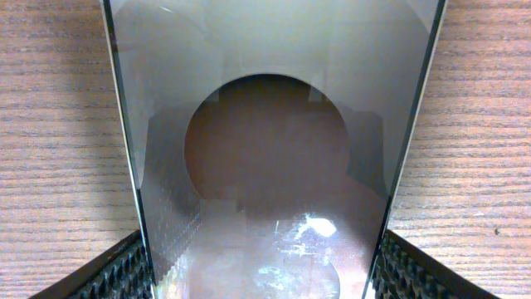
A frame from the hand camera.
1. How should the jaws travel relative to themselves to get to the phone near x=270, y=87? Answer in a sentence.
The gripper-frame move from the fingertips to the phone near x=270, y=87 is 0.1 cm right, 5.5 cm up and 0.2 cm forward.
